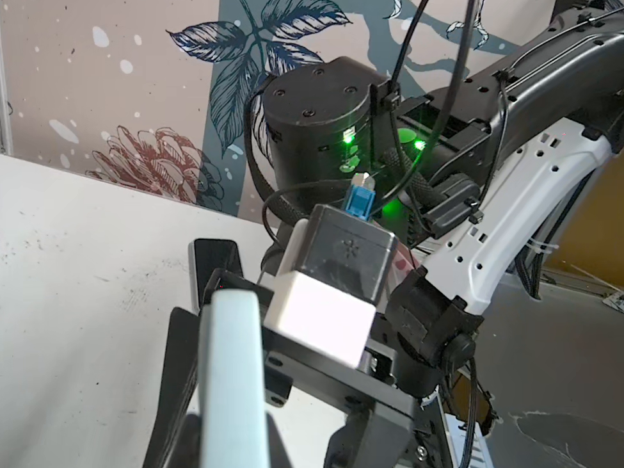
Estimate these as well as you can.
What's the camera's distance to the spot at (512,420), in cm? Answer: Close to 60.3 cm.
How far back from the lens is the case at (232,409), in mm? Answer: It's 76 mm away.
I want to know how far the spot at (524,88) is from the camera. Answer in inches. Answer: That's 13.9 in.
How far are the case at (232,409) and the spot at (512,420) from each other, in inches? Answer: Approximately 23.9 in.
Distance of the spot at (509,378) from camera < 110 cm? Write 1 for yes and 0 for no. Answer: 1
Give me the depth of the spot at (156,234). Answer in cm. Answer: Somewhere near 66.8 cm.
